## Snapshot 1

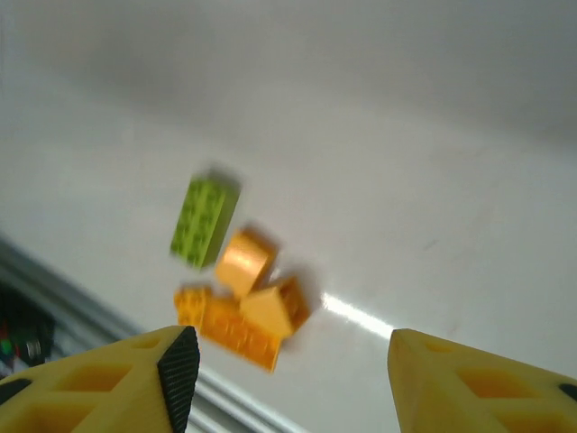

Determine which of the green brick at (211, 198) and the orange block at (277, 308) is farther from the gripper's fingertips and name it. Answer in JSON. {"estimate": "green brick"}
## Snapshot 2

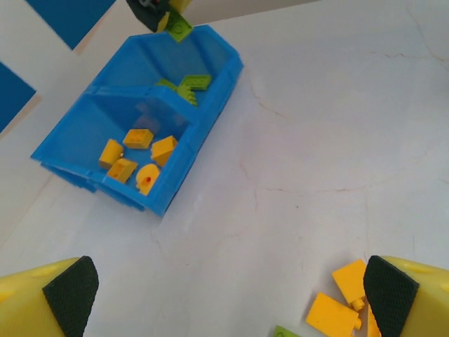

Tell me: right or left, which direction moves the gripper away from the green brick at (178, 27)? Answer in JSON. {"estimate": "right"}
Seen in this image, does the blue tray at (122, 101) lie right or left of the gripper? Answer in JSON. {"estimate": "left"}
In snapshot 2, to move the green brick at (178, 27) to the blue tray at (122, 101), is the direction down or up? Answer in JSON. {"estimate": "down"}
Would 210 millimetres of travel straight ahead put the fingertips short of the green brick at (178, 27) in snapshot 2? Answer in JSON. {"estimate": true}
